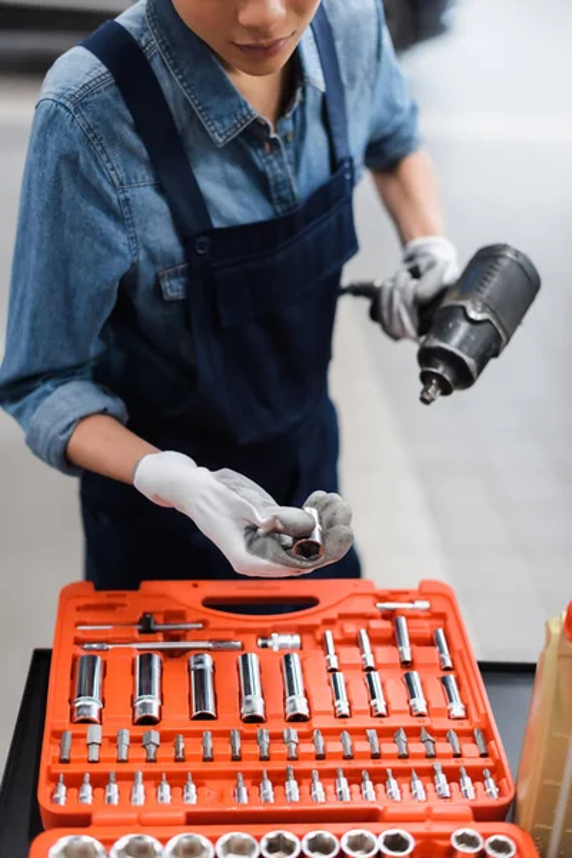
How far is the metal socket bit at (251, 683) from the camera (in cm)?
173.5
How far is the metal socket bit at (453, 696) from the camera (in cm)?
174.9
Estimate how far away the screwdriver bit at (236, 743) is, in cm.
168.7
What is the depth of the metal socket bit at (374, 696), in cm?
174.6
